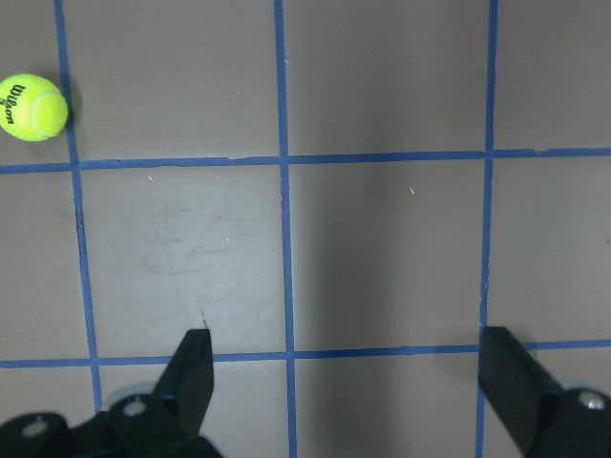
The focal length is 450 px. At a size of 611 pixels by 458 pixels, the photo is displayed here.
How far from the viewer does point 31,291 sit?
528 millimetres

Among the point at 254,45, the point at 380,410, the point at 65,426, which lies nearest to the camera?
the point at 65,426

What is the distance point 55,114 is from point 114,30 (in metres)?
0.113

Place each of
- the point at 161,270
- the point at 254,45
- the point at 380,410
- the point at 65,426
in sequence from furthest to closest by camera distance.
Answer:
the point at 380,410 → the point at 161,270 → the point at 254,45 → the point at 65,426

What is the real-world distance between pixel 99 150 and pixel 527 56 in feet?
1.633

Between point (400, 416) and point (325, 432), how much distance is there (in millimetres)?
98

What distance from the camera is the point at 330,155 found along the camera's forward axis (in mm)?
516

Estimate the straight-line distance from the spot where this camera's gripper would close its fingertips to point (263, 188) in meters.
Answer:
0.376

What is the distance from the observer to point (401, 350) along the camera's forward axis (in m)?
0.555

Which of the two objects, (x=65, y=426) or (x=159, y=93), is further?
(x=159, y=93)

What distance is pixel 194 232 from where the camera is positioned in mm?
524

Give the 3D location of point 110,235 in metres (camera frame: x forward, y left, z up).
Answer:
(0.521, 0.237, -0.009)

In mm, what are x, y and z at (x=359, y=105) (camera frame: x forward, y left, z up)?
(508, -52, 139)

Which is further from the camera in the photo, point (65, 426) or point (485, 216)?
point (485, 216)

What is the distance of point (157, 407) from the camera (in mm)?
100

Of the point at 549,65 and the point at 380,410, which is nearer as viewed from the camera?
the point at 549,65

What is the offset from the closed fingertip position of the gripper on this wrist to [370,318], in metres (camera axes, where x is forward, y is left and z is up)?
(0.388, -0.059, -0.073)

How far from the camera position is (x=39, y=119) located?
452 millimetres

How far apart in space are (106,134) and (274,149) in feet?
0.623

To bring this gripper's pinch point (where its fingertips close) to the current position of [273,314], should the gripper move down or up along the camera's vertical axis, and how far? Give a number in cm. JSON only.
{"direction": "down", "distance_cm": 6.7}

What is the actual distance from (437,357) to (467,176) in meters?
0.226

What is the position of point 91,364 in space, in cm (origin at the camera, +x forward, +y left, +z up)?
(54.4, 27.1, -16.8)

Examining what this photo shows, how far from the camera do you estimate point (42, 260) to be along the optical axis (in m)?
0.523

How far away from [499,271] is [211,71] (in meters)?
0.412

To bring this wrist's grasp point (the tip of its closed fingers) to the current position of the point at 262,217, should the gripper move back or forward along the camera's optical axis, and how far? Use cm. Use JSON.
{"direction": "forward", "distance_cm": 36.5}

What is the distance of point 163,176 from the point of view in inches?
20.20

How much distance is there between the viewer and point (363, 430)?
1.865 ft
